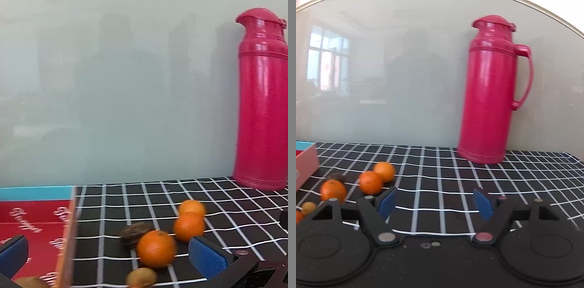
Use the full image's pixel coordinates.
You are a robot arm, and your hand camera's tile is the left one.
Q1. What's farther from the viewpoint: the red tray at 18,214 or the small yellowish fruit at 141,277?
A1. The red tray

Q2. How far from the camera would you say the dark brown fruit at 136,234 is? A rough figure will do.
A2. About 282 millimeters

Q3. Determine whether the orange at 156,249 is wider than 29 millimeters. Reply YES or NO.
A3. YES

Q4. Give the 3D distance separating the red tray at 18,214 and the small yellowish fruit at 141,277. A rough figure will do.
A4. About 220 millimeters

